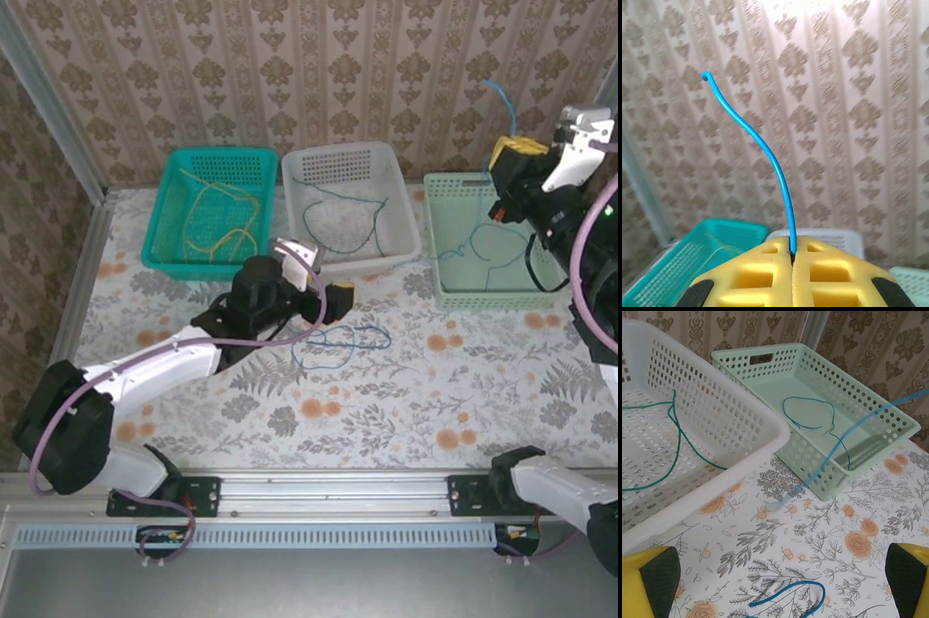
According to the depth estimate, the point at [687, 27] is 609 mm from the camera.
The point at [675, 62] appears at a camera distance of 668 mm.
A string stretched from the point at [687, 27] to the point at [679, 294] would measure 726 mm.
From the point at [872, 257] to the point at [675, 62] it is 752 mm.
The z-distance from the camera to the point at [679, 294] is 747 mm.
